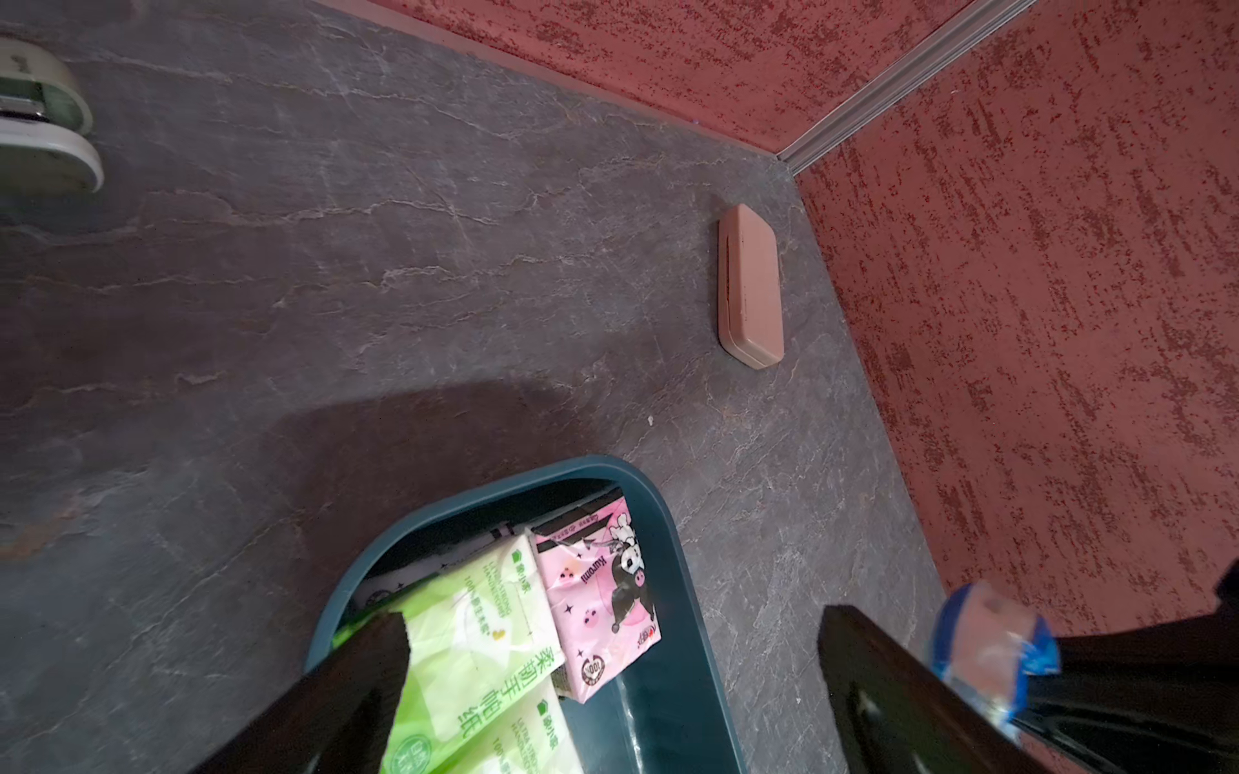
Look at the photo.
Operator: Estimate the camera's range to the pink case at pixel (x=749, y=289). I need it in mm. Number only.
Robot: 426
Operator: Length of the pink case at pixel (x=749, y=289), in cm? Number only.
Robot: 16.8
